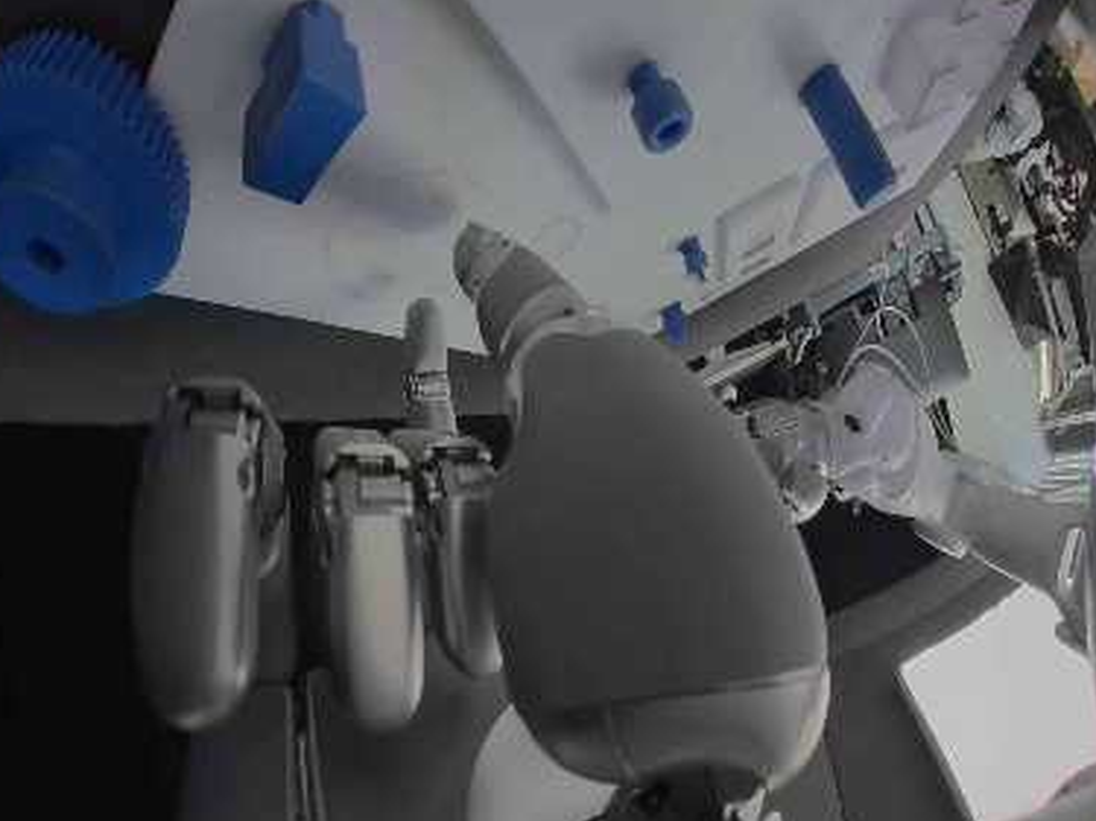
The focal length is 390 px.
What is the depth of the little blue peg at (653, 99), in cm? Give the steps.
Physical span ≈ 1.7 cm
Edge pixels: (636, 65), (675, 143)
Apparent span = √((675 - 636)² + (143 - 65)²) = 87 px
Distance = focal length · physical span / apparent span = 390 · 1.7 / 87 = 7.6 cm
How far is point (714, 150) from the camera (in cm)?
11.4
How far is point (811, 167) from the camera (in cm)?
16.6
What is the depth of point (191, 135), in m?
0.06
